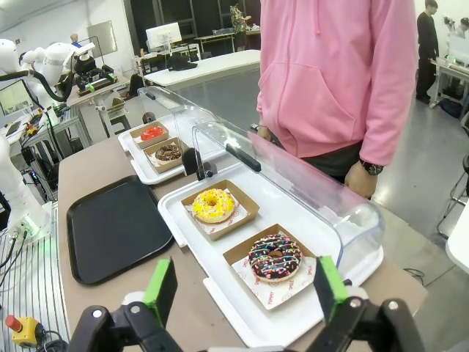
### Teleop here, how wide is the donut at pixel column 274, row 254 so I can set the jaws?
Close to 0.092 m.

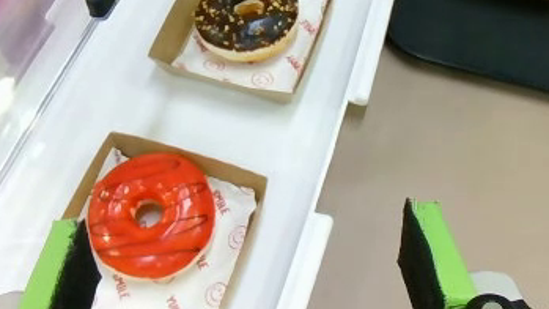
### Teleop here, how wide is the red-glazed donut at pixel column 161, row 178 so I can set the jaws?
Close to 0.091 m.

